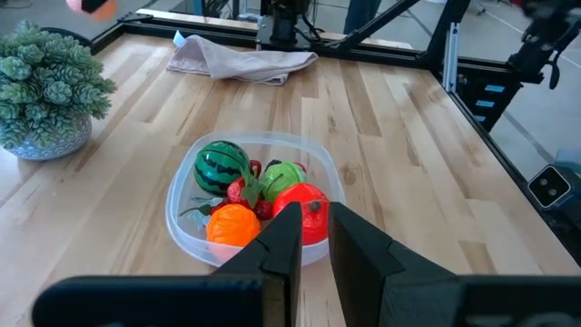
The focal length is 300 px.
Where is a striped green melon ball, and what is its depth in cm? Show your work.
Location: (221, 163)
Edges: (200, 186), (236, 145)
Size in the image = √((236 − 200)² + (186 − 145)²) = 55 px
Actual size ≈ 5.9 cm
Distance from the camera = focal length × actual size ÷ size in the image = 300 × 5.9 ÷ 55 = 32.2 cm
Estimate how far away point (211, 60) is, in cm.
55.2
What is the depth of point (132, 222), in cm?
30.9
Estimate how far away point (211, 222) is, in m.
0.264
